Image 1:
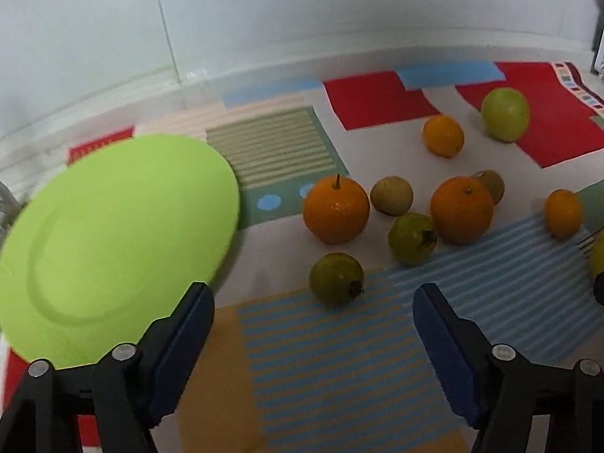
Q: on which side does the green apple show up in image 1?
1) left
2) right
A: 2) right
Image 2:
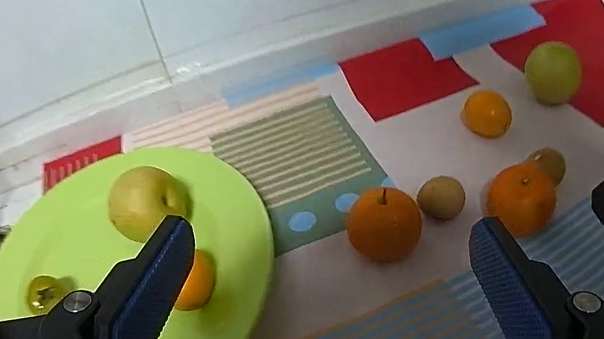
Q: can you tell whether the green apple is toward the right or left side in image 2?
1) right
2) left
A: 1) right
